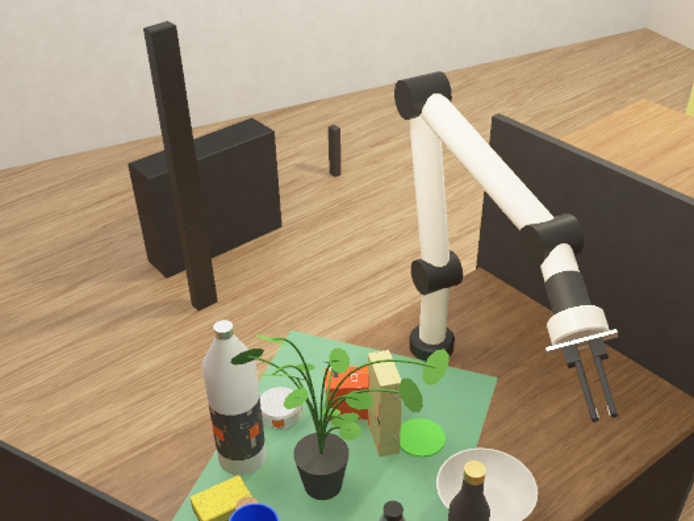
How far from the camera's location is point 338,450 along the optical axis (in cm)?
133.8

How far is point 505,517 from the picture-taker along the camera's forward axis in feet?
4.332

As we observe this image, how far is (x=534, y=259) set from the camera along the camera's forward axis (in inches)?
51.30

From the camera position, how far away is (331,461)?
4.329ft

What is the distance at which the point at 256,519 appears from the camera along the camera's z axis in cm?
125.2

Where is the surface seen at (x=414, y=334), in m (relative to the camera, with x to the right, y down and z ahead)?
(0.138, 0.153, 1.649)

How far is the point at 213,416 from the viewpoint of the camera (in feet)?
4.373

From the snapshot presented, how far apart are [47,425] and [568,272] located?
1.780 meters

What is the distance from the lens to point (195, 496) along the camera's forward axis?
4.350ft

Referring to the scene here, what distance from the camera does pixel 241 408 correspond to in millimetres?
1307

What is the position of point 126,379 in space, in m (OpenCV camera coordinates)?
(-0.718, 0.388, 2.573)

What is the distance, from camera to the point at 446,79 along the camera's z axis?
1.404m

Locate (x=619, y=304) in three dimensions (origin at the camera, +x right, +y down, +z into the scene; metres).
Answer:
(0.532, 0.088, 1.603)
